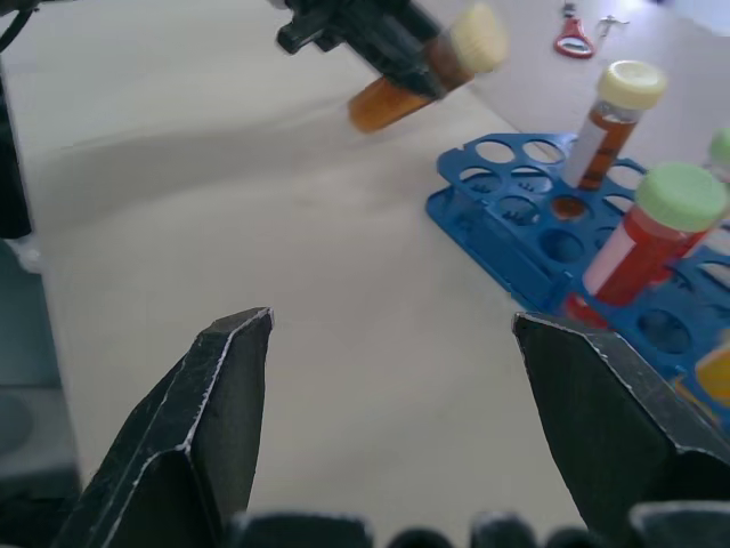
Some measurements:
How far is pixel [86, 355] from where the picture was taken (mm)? About 249 millimetres.
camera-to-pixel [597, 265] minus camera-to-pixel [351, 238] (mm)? About -74 millimetres.
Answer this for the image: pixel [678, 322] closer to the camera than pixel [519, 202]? Yes.
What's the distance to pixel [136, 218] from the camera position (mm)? About 314 millimetres.
